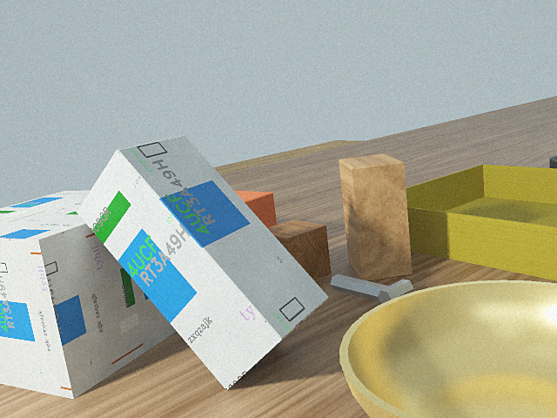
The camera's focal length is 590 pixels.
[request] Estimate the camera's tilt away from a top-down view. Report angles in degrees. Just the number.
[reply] 77
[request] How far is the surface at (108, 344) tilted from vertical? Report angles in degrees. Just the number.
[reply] 0
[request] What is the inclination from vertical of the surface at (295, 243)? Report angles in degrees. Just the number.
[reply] 0
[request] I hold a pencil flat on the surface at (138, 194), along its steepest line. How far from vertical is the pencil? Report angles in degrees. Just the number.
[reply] 0
